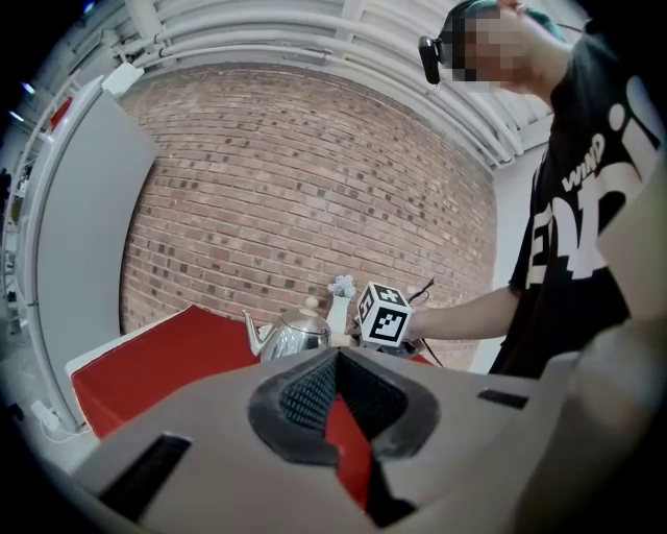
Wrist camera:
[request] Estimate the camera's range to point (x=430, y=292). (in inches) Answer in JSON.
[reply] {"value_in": 35.7}
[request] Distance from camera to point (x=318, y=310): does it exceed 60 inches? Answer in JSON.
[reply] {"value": false}
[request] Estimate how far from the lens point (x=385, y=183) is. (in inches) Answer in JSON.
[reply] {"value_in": 32.6}
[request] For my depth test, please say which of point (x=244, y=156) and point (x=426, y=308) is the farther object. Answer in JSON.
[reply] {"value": "point (x=426, y=308)"}
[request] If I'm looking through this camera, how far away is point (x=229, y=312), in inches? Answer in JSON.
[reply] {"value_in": 25.8}
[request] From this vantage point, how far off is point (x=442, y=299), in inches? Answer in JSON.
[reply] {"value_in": 36.8}
